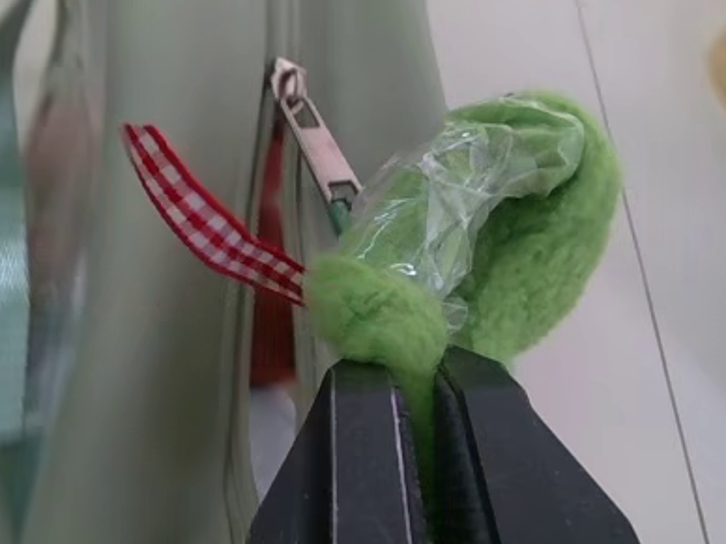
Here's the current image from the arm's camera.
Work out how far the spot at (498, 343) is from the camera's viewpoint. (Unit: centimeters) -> It's 11.1 cm away.
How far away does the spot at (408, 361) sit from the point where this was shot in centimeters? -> About 8.4 cm from the camera.
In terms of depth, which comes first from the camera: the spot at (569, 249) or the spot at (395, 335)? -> The spot at (395, 335) is nearer the lens.
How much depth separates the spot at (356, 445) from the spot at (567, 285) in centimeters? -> My estimate is 4.5 cm.
